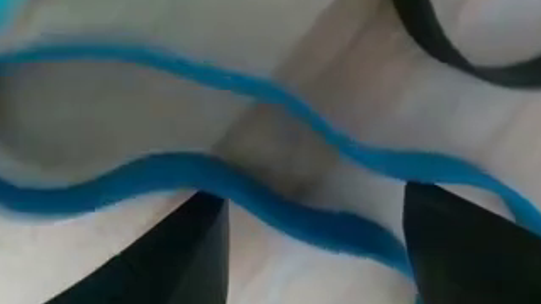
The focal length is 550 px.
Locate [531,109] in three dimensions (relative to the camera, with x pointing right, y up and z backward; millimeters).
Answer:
(58, 10, -123)

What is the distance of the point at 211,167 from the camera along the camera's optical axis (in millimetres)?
113

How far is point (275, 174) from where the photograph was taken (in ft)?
0.39

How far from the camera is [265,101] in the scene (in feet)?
0.36

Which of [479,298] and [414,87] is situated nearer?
[479,298]

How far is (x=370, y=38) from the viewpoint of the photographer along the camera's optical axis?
110mm

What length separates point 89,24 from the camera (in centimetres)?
9.9

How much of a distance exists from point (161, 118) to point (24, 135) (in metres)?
0.03

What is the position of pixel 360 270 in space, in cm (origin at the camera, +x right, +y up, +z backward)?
(2.1, -2.7, -13.2)

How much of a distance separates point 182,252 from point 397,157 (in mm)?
58

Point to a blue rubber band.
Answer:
(99, 187)

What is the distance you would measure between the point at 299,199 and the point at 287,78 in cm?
2.7

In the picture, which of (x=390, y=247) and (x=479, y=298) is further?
(x=390, y=247)

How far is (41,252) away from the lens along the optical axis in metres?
0.12

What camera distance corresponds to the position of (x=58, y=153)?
0.11 meters

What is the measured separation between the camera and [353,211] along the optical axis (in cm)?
12.4

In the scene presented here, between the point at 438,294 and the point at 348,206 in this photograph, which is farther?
the point at 348,206

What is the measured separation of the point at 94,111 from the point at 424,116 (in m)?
0.07
